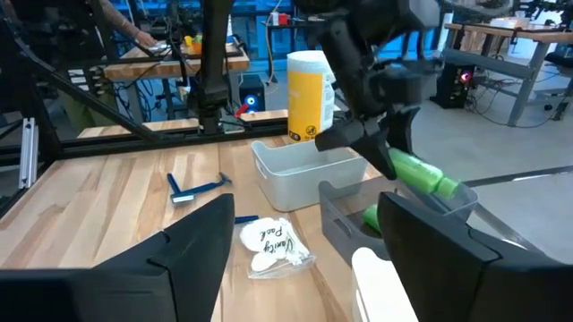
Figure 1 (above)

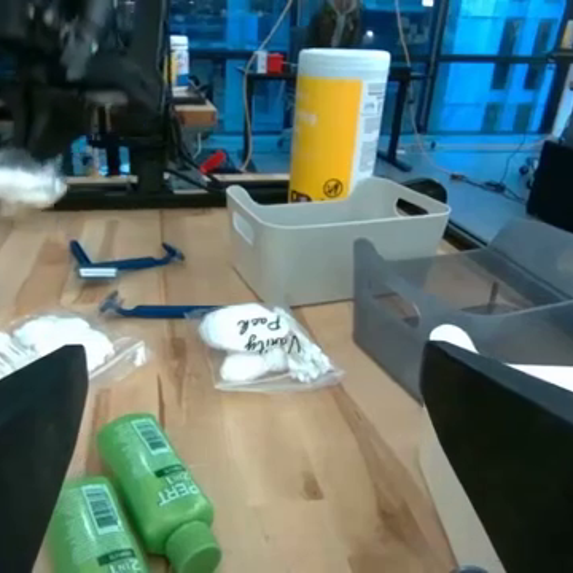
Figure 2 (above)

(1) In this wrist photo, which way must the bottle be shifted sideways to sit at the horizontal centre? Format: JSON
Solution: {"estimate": "right"}
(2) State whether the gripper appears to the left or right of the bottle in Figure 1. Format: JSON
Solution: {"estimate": "left"}
